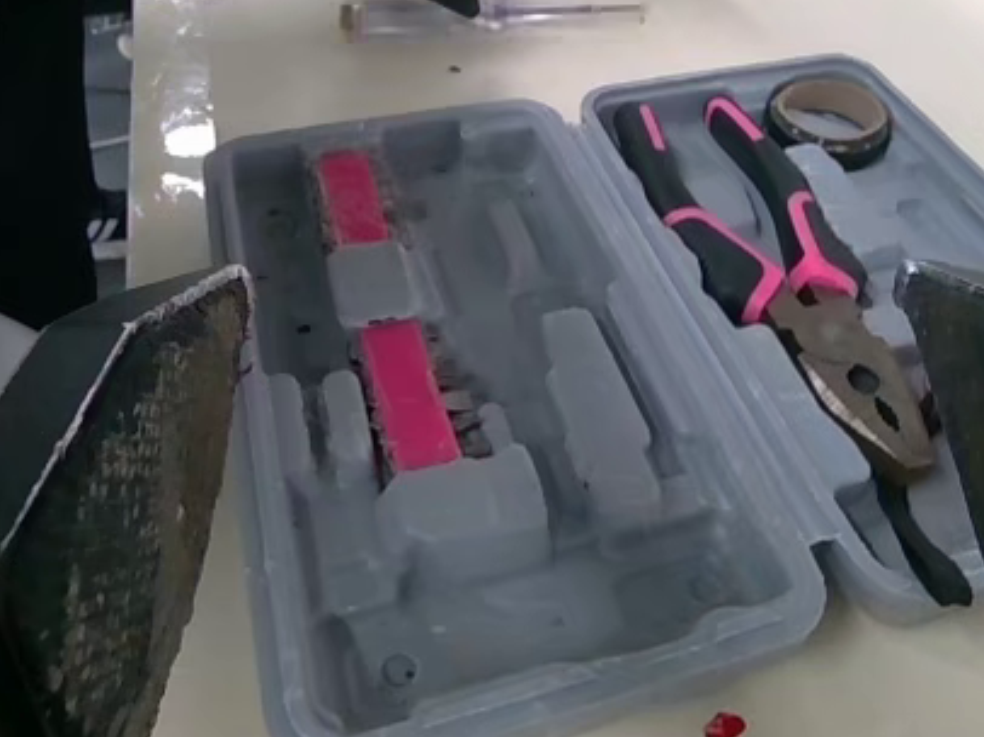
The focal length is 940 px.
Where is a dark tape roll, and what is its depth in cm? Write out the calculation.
Location: (810, 98)
Edges: (771, 95), (891, 140)
Apparent size = √((891 − 771)² + (140 − 95)²) = 128 px
Real size ≈ 4.4 cm
Distance from the camera = focal length × real size / apparent size = 940 × 4.4 / 128 = 32.3 cm
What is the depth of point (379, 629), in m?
0.20
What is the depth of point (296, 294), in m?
0.27
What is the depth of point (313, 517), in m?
0.21
